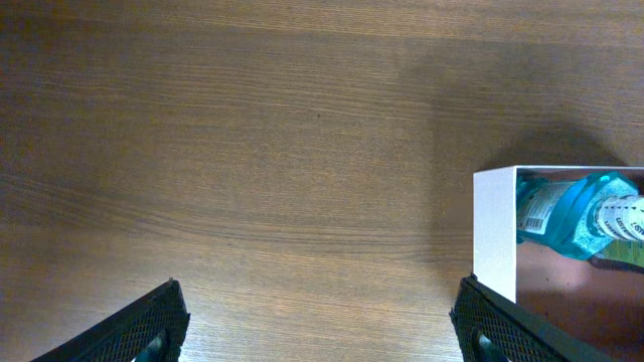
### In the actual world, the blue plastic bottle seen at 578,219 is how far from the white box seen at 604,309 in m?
~0.204 metres.

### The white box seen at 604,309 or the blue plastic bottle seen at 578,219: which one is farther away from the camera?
The white box.

